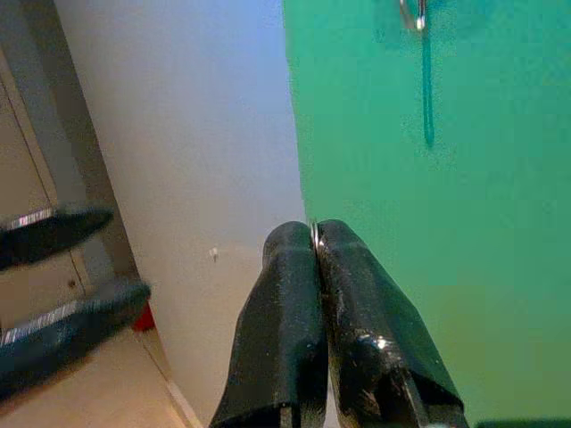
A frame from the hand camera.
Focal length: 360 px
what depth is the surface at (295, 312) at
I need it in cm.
6.3 cm
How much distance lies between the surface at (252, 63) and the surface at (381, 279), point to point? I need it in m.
0.234 m
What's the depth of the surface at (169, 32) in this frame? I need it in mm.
356 mm
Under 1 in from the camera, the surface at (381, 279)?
Nope
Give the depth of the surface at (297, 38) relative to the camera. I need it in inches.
8.4 in
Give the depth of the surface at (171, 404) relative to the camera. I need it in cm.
110.9 cm
